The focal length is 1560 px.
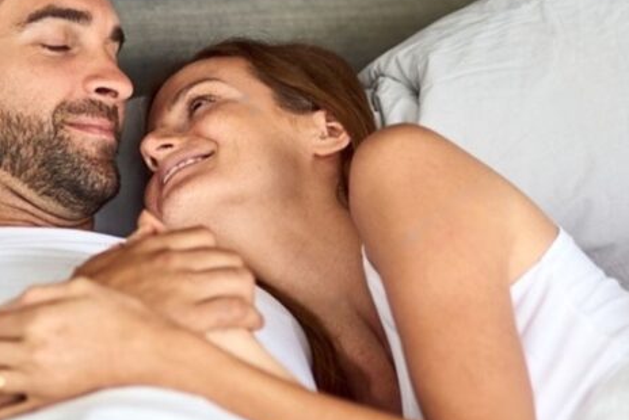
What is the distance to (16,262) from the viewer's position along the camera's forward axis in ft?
5.57

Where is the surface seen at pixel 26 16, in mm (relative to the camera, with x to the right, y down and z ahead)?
(-362, -242, 1941)

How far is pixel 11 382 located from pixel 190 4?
1017 millimetres

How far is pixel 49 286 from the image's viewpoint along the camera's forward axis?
56.5 inches

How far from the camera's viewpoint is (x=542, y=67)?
2.05 metres

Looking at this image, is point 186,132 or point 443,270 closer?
point 443,270

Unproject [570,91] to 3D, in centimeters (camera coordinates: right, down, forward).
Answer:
(33, -15, 203)

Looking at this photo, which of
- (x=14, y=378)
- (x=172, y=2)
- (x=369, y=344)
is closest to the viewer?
(x=14, y=378)

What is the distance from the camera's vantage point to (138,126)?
2083 mm

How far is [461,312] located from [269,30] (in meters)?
0.96

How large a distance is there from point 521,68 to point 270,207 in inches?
16.5

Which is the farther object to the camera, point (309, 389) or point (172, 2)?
point (172, 2)

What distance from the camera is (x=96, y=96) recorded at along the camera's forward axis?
1916 mm

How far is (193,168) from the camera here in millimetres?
1865

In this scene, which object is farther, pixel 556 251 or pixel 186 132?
pixel 186 132

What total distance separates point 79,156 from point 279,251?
0.90 feet

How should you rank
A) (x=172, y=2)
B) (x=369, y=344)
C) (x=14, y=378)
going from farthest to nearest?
(x=172, y=2)
(x=369, y=344)
(x=14, y=378)

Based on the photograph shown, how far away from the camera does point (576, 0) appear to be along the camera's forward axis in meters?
2.11

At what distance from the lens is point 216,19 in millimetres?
2300

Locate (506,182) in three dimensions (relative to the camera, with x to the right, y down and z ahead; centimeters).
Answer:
(19, -3, 158)

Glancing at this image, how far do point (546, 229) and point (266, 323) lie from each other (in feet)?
1.02

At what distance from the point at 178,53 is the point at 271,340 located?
0.75 metres

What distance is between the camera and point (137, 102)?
2110 millimetres
